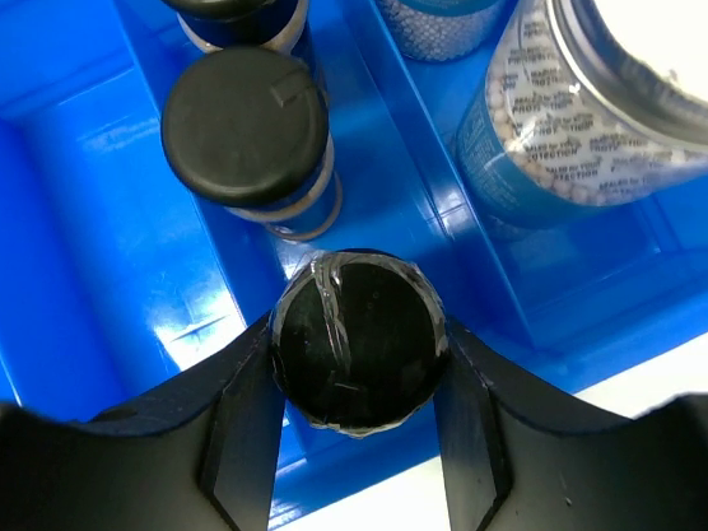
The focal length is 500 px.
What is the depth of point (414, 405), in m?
0.110
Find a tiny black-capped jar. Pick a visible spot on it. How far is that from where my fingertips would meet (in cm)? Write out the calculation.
Where the fingertips would meet: pixel (358, 321), depth ≈ 14.9 cm
Tiny black-capped jar: pixel (358, 336), depth ≈ 11.0 cm
Forward = object depth - fingertip depth = 11.0 - 14.9 = -3.9 cm
Right of the fingertips ≈ 0.0 cm
Down from the fingertips ≈ -0.2 cm
Total distance = √(forward² + right² + down²) = √((-3.9)² + 0.0² + (-0.2)²) = 3.9 cm
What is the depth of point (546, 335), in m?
0.171
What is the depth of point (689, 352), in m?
0.220
